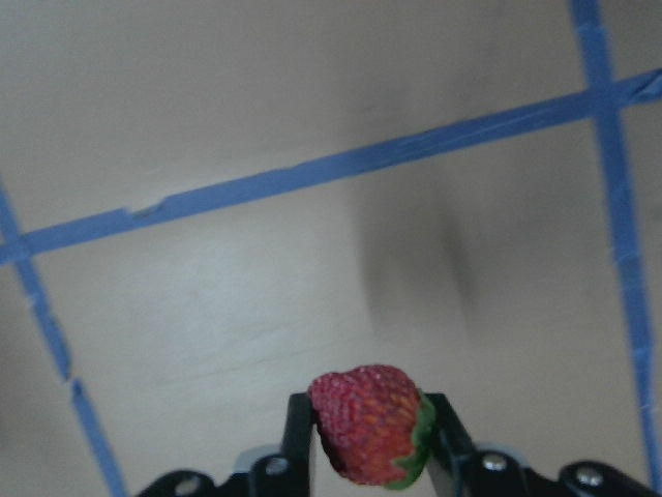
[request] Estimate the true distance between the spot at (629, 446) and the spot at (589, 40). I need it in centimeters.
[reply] about 16.6 cm
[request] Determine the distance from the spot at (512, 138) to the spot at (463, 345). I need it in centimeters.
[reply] about 8.5 cm
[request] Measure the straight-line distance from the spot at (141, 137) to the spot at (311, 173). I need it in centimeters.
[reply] about 7.0 cm
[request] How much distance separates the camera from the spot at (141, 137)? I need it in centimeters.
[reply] about 19.1 cm
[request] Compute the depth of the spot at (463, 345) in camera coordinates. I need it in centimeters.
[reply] about 20.0 cm
